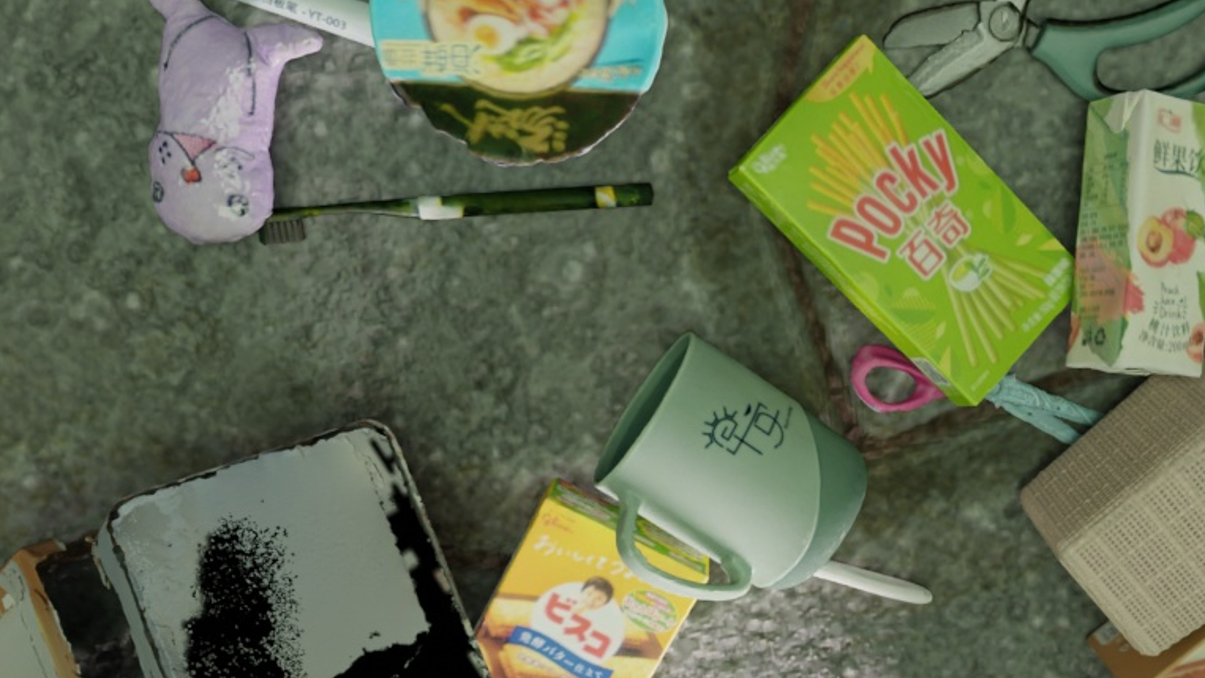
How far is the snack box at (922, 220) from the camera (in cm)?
66.7
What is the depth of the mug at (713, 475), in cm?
66.7
